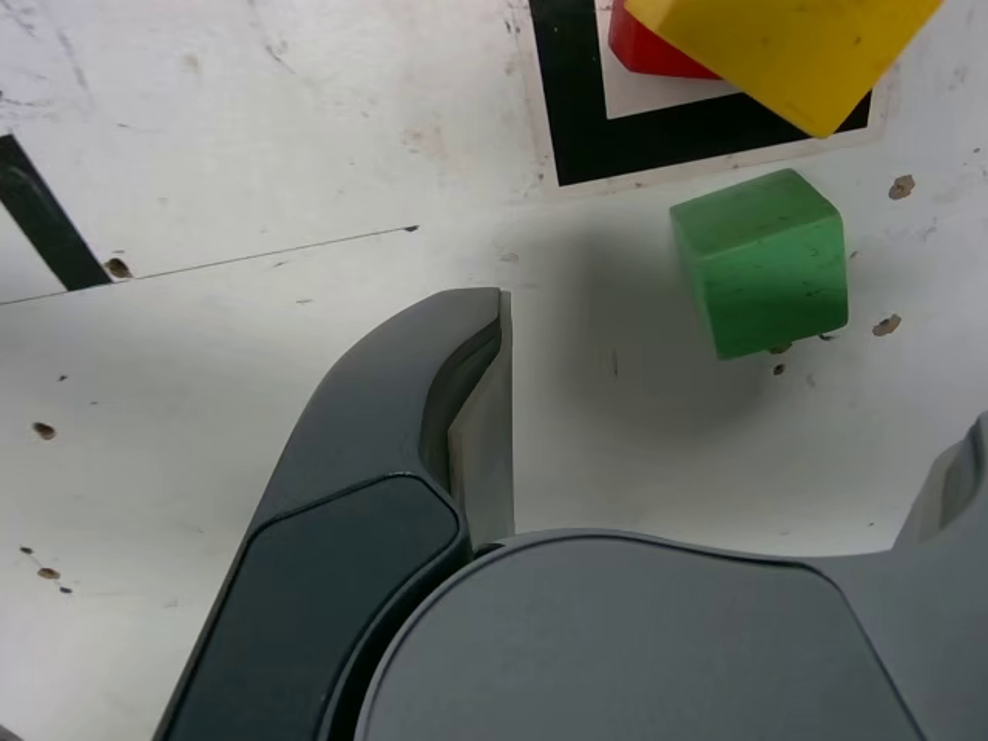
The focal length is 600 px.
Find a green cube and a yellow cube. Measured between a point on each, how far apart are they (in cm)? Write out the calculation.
Green cube: at (760, 263), depth ~ 17.3 cm
Yellow cube: at (788, 47), depth ~ 10.4 cm
Offset in the image plane ~ 3.6 cm
Depth offset = 17.3 - 10.4 = 6.9 cm
Distance = sqrt(offset in the image plane**2 + depth offset**2) = sqrt(3.6**2 + 6.9**2) = 7.8 cm
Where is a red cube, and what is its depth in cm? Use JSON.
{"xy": [649, 47], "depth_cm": 14.6}
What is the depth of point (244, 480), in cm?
29.0
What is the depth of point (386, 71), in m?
0.18
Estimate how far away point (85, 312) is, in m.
0.23
